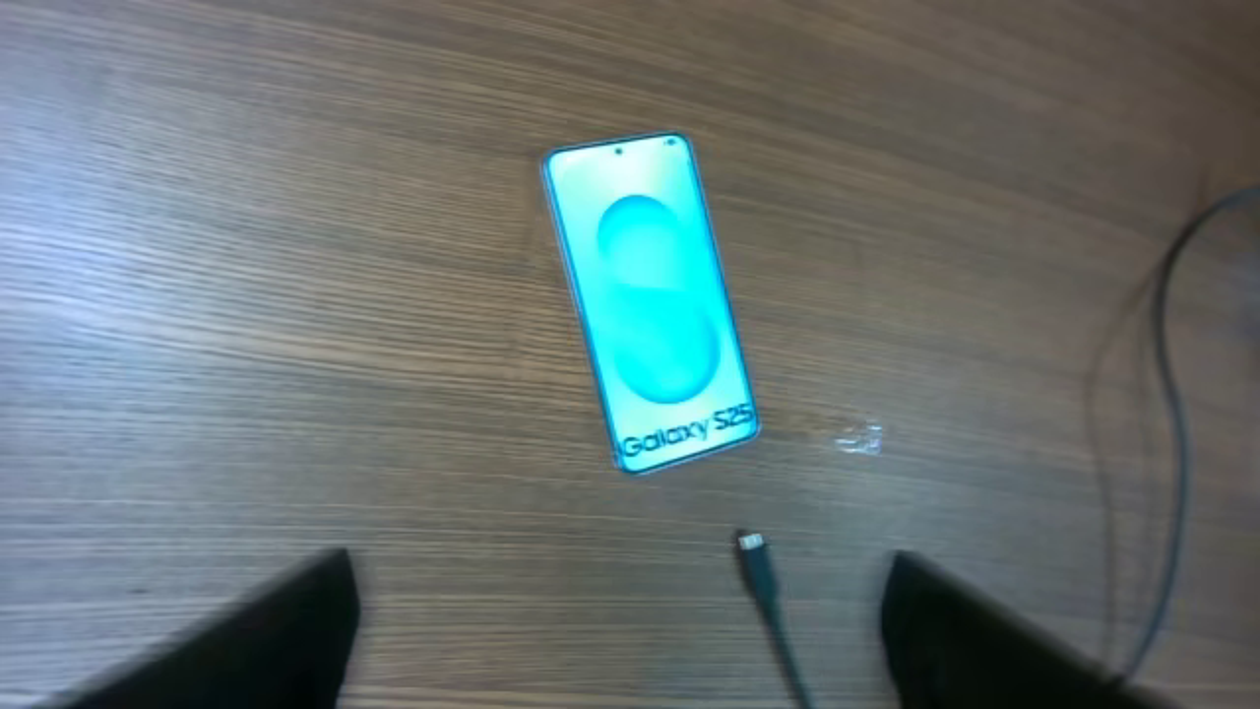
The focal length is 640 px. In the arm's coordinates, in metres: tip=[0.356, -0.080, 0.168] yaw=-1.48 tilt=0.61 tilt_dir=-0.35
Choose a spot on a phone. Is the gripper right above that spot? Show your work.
Phone: at (650, 298)
Where the gripper would land: (501, 473)
Offset right in the picture ≈ 0.063 m
Offset up in the picture ≈ 0.078 m
Picture right, in the arm's axes = (cos(yaw), sin(yaw)) = (cos(-1.48), sin(-1.48)) = (0.091, -0.996)
Picture up, in the arm's axes = (-sin(yaw), cos(yaw)) = (0.996, 0.091)
Move = offset right × picture right + offset up × picture up = 0.063 × (0.091, -0.996) + 0.078 × (0.996, 0.091) = (0.083, -0.056) m
Goal = tip + move = (0.356, -0.080) + (0.083, -0.056) = (0.439, -0.136) m
Length of the move = √(0.083² + (-0.056)²) = 0.100 m
Lined up (within 0.02 m)? 0.100 ≥ 0.02, so no
